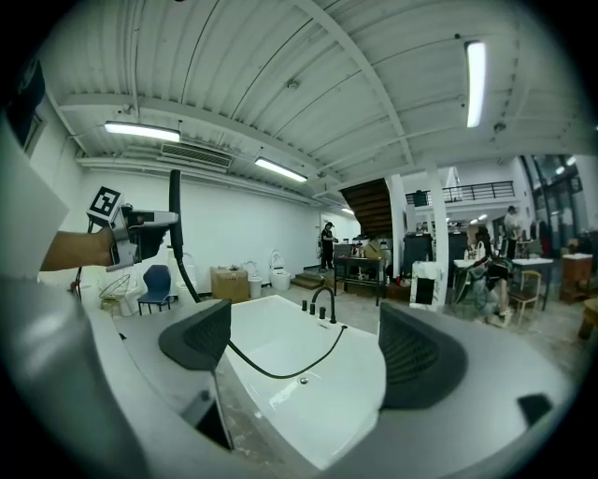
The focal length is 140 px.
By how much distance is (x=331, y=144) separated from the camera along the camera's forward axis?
7.078 ft

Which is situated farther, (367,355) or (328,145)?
(328,145)

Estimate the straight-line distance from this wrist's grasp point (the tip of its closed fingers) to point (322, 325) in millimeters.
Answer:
1016

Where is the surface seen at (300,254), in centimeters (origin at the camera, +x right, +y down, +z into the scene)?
(-3.2, 53.1, 443.5)

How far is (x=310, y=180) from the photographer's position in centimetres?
355.4

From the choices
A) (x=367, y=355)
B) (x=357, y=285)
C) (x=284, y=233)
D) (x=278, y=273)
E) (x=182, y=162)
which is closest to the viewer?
(x=367, y=355)

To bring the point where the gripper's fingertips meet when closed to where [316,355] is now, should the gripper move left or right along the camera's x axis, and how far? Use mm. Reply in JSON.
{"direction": "right", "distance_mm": 119}

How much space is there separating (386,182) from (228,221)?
3.99 meters

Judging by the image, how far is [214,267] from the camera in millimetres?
2709

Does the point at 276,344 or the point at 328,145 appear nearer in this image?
the point at 276,344

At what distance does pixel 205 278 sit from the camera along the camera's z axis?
2561 mm

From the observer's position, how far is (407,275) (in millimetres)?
2389

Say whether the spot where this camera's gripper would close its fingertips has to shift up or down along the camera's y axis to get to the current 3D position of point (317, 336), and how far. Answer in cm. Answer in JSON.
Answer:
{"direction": "down", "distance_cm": 68.4}

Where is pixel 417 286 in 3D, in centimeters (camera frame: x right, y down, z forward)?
(180.4, 75.7, 177.5)

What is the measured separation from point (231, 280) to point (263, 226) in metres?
1.73

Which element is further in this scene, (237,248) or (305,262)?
(305,262)

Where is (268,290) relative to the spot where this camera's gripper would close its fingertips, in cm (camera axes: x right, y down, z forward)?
(-79.3, 122.3, 317.2)

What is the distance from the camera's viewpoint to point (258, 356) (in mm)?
1007

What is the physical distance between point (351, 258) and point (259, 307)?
1951 mm

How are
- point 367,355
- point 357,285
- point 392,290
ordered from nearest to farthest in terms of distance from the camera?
point 367,355 → point 392,290 → point 357,285

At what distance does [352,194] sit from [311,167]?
1.73 meters

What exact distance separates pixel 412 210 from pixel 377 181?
1.28 metres

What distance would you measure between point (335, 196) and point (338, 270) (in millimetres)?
2453

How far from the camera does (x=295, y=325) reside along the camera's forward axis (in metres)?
1.11

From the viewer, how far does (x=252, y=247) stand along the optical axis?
3357 mm

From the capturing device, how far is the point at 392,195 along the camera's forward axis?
278.6 centimetres

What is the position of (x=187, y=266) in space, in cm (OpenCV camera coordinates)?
(-209.7, 51.4, 215.8)
